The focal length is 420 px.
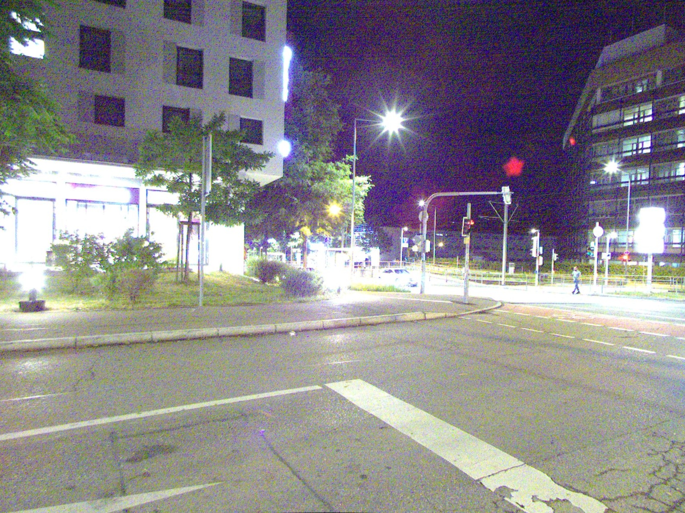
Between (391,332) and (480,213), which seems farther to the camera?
(480,213)

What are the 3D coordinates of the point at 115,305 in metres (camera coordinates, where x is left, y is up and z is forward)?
(4.74, -0.98, 8.67)

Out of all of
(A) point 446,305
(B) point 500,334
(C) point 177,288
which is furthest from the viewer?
(A) point 446,305

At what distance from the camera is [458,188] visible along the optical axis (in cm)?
2346

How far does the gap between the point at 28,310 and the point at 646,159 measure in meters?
64.6

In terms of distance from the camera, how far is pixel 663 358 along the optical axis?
262 inches

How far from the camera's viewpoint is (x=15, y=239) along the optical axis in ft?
56.8

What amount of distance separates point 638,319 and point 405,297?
622 centimetres

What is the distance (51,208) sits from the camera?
17.8 m

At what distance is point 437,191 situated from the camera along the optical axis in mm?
22747

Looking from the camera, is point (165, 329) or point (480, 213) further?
point (480, 213)

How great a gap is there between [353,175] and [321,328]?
25.2 metres

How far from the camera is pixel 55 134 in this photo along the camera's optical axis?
333 inches

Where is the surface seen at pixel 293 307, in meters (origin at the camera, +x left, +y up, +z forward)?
(1.15, -1.13, 9.71)

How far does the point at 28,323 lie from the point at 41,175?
1398 centimetres

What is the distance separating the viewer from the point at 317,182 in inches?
1170

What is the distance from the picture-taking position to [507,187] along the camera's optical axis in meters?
25.5

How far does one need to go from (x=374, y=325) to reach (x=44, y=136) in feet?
25.2

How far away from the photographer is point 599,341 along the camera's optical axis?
7.88 m

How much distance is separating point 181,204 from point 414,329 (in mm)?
8847

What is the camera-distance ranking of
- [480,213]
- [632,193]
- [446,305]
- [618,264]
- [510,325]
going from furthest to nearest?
[632,193], [618,264], [480,213], [446,305], [510,325]

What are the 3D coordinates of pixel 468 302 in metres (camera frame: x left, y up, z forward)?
(-4.09, -1.45, 13.89)
